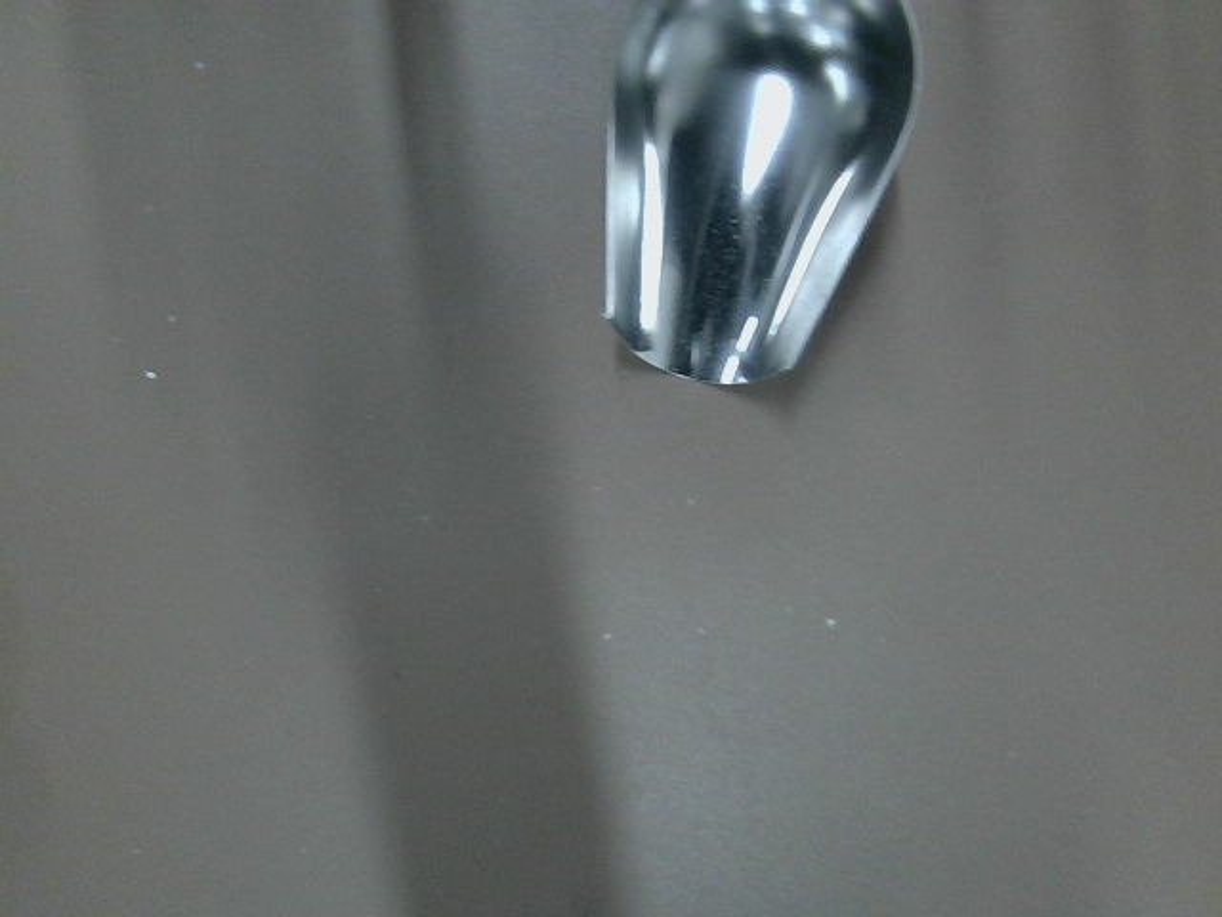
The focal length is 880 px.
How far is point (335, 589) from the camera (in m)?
0.34
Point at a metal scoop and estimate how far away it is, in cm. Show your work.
Location: (762, 182)
Edges: (604, 192), (884, 192)
Size in the image = 884 - 604 = 280 px
Actual size ≈ 10.2 cm
Distance = focal length × actual size / size in the image = 880 × 10.2 / 280 = 32.1 cm
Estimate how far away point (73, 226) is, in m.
0.34
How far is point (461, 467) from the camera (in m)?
0.34
